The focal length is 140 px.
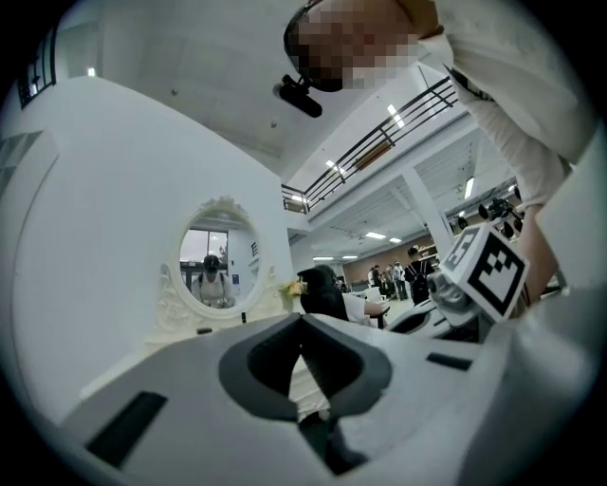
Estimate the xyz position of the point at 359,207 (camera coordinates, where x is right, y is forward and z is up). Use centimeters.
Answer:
(122.1, 289.9, 77.7)

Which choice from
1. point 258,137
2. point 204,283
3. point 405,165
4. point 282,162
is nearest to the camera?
point 204,283

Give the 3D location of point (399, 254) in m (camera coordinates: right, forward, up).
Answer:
(4.116, 5.408, -0.482)

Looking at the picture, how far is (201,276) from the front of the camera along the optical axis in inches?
25.71

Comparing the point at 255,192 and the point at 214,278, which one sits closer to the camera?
the point at 214,278

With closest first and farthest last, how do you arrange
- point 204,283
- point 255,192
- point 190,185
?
point 204,283
point 190,185
point 255,192

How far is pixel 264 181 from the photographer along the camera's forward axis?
3.854ft

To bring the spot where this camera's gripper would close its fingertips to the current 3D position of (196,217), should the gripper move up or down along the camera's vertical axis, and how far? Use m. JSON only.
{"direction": "up", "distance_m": 0.203}

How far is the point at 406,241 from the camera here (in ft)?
17.72

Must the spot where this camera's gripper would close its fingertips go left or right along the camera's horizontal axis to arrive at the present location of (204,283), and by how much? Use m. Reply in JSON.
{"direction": "left", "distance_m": 0.524}

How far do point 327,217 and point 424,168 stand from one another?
217.5 centimetres

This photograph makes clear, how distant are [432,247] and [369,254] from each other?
276.4cm

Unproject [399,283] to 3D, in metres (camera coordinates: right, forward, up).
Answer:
(3.800, 4.897, -1.565)

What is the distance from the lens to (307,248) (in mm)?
4949

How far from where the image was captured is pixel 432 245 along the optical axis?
15.595 ft

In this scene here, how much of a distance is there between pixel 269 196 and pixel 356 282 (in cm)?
516.7

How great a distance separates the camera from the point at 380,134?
2408mm

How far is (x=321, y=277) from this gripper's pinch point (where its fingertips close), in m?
0.90

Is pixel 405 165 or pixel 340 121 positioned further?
pixel 340 121

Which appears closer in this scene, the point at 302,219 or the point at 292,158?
the point at 302,219

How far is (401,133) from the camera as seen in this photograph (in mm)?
2086

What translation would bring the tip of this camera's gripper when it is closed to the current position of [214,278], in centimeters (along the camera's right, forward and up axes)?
(-48.7, 58.6, -13.7)

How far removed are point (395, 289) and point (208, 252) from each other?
20.677 feet

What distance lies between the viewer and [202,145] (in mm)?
891

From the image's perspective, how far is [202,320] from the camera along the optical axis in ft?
1.80

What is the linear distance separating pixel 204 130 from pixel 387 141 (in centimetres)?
314.4

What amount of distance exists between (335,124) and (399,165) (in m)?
2.49
